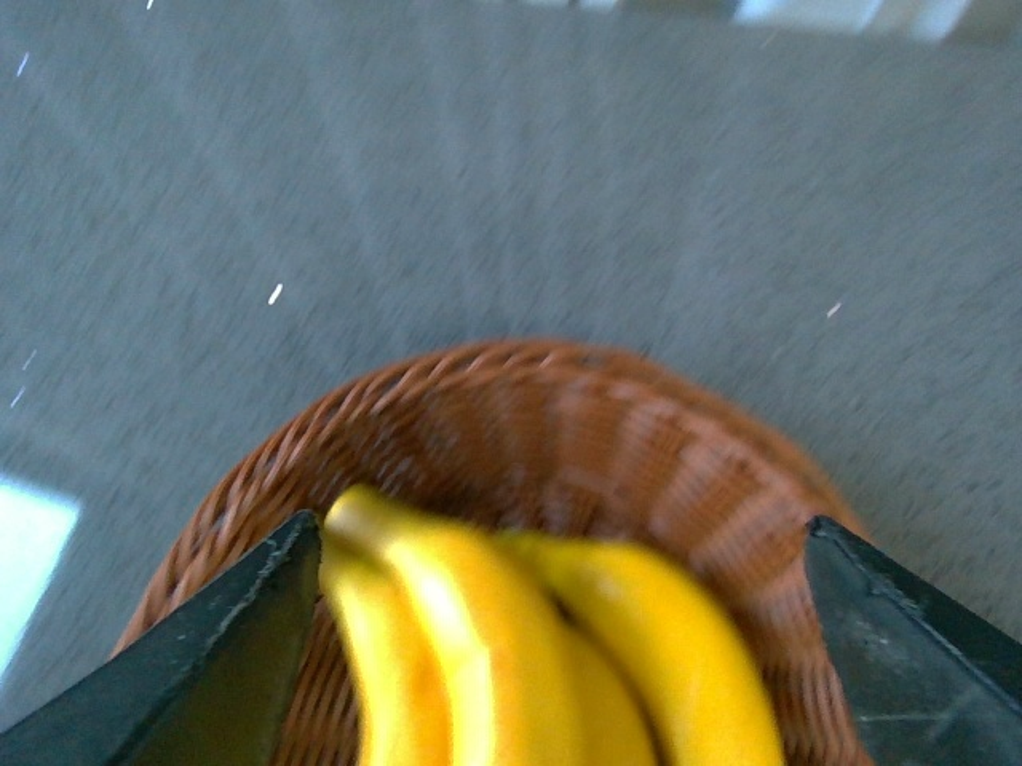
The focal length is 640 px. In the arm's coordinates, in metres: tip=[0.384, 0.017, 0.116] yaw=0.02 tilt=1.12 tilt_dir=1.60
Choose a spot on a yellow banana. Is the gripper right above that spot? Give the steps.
Yellow banana: at (403, 701)
Going straight down, the gripper lands at: (540, 646)
Offset right in the image ≈ -0.036 m
Offset up in the image ≈ -0.012 m
Image right, in the arm's axes = (cos(yaw), sin(yaw)) = (cos(0.02), sin(0.02)) = (1.000, 0.020)
Image up, in the arm's axes = (-sin(yaw), cos(yaw)) = (-0.020, 1.000)
Move = offset right × image right + offset up × image up = -0.036 × (1.000, 0.020) + (-0.012) × (-0.020, 1.000) = (-0.036, -0.013) m
Goal = tip + move = (0.384, 0.017) + (-0.036, -0.013) = (0.348, 0.004) m
Length of the move = √((-0.036)² + (-0.013)²) = 0.038 m
Lined up (within 0.02 m)? 0.038 ≥ 0.02, so no
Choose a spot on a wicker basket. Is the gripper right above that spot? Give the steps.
Wicker basket: at (562, 438)
Going straight down, the gripper lands at: (540, 646)
Offset right in the image ≈ 0.011 m
Offset up in the image ≈ 0.081 m
Image right, in the arm's axes = (cos(yaw), sin(yaw)) = (cos(0.02), sin(0.02)) = (1.000, 0.020)
Image up, in the arm's axes = (-sin(yaw), cos(yaw)) = (-0.020, 1.000)
Move = offset right × image right + offset up × image up = 0.011 × (1.000, 0.020) + 0.081 × (-0.020, 1.000) = (0.009, 0.081) m
Goal = tip + move = (0.384, 0.017) + (0.009, 0.081) = (0.393, 0.098) m
Length of the move = √(0.009² + 0.081²) = 0.081 m
Lined up (within 0.02 m)? 0.081 ≥ 0.02, so no
